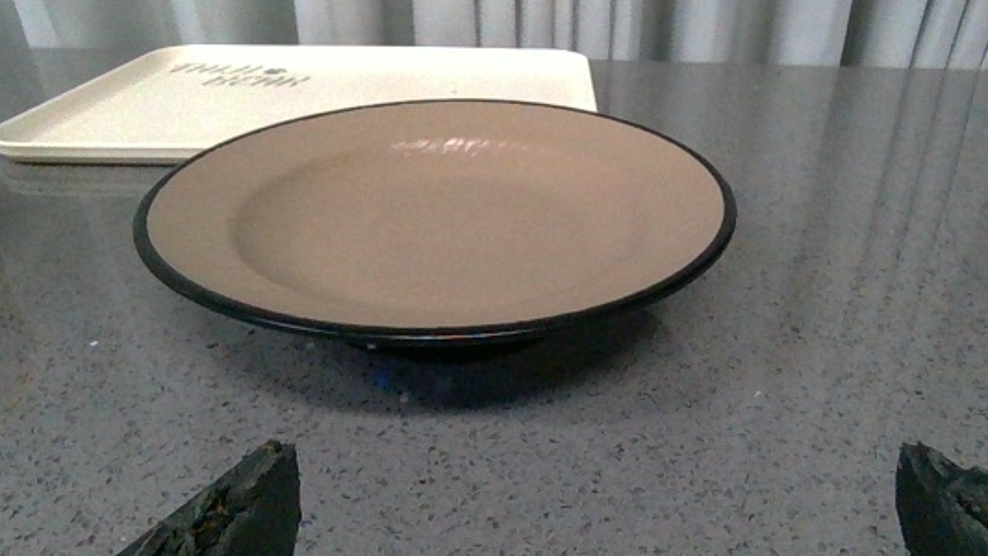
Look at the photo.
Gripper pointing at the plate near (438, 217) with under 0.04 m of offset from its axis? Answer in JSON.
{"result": false}
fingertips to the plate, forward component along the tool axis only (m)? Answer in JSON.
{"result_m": 0.223}
